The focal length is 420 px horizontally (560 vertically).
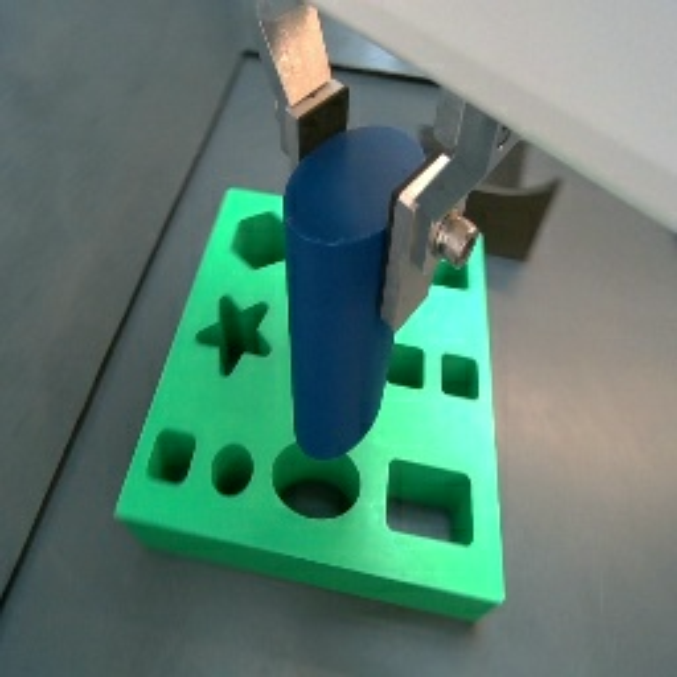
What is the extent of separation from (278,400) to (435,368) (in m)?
0.11

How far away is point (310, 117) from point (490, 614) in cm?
26.5

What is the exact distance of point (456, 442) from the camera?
10.89 inches

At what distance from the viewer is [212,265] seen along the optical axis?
33.9cm

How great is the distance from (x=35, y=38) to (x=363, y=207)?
0.33 meters

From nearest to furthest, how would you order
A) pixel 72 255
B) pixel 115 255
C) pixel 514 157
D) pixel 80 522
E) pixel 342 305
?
pixel 342 305 → pixel 80 522 → pixel 72 255 → pixel 115 255 → pixel 514 157

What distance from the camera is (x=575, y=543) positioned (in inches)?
11.75

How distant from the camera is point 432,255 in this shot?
0.373ft

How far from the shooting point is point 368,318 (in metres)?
0.14

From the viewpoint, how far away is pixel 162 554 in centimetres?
28.7

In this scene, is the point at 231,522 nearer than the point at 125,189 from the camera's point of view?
Yes

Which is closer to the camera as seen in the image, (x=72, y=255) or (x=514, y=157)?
(x=72, y=255)

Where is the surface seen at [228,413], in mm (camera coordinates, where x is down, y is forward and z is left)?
(37, 281, 69)

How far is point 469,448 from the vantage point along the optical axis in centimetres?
27.5

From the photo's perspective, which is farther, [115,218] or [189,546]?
[115,218]

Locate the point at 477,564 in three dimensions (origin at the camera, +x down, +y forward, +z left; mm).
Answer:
(99, 242, -86)

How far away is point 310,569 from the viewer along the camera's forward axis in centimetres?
25.4

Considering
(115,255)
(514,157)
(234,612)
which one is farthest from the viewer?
(514,157)

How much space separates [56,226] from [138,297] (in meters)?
0.08

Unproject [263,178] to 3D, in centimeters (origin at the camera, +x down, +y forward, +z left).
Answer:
(-13.8, 46.8, 7.6)

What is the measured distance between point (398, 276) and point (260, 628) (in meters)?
0.22

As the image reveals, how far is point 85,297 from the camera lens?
1.117 feet

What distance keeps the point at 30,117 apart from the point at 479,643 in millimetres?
426
